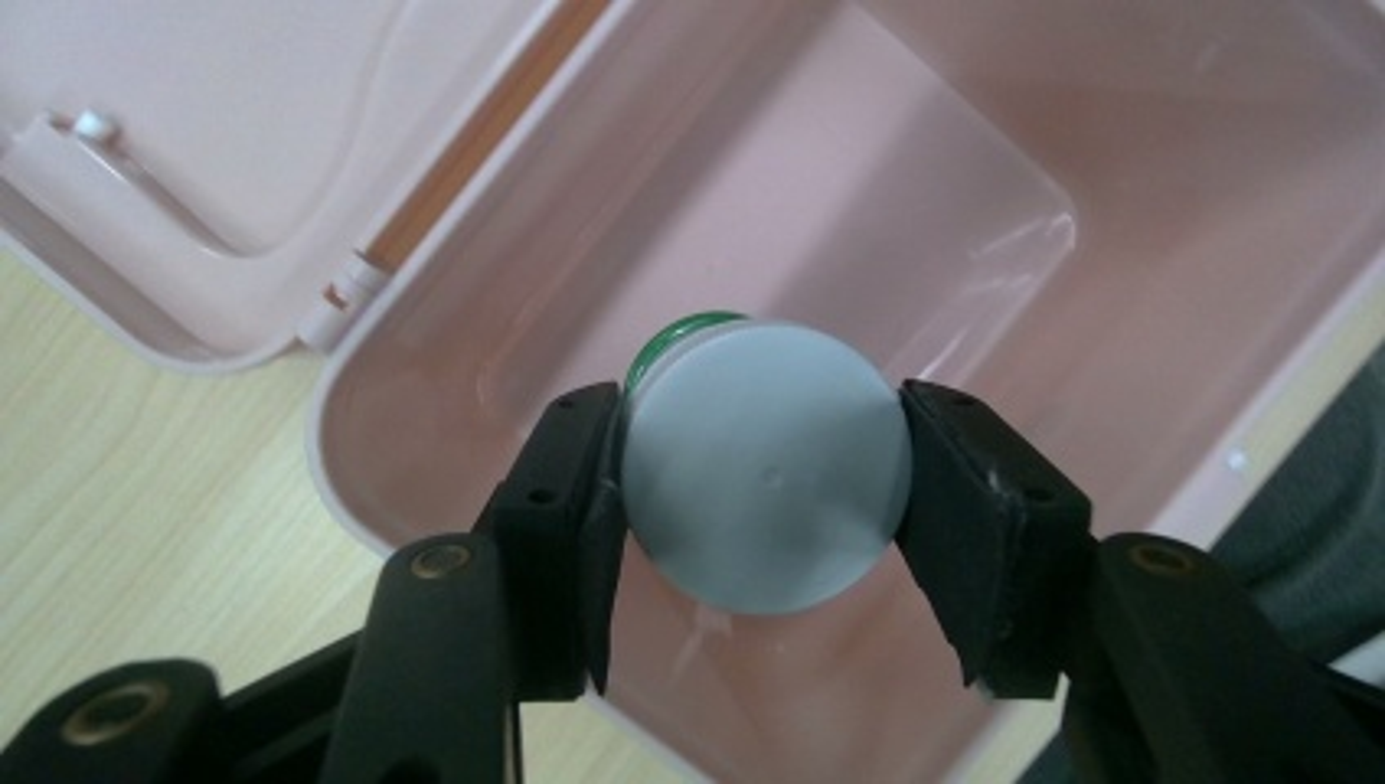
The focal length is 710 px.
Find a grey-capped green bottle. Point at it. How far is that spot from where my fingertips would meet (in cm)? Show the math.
Where the fingertips would meet: at (757, 432), depth ≈ 11.2 cm
Grey-capped green bottle: at (769, 458), depth ≈ 9.4 cm
Forward = object depth - fingertip depth = 9.4 - 11.2 = -1.8 cm
Right of the fingertips ≈ 0.0 cm
Down from the fingertips ≈ 0.2 cm
Straight-line distance = sqrt(forward^2 + right^2 + down^2) = sqrt((-1.8)^2 + 0.0^2 + 0.2^2) = 1.8 cm
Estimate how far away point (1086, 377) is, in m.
0.213
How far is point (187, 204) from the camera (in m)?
0.166
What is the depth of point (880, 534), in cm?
9.7
